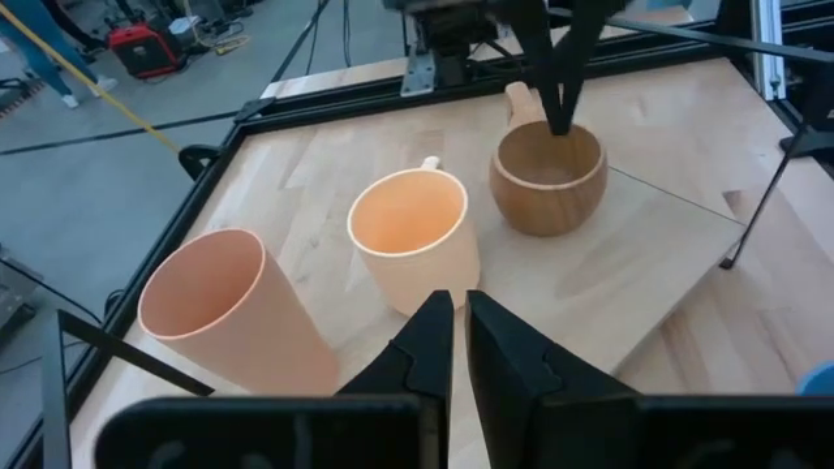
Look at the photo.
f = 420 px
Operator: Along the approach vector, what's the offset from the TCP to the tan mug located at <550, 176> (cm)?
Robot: 27.8 cm
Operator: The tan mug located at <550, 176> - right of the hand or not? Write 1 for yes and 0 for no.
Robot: 1
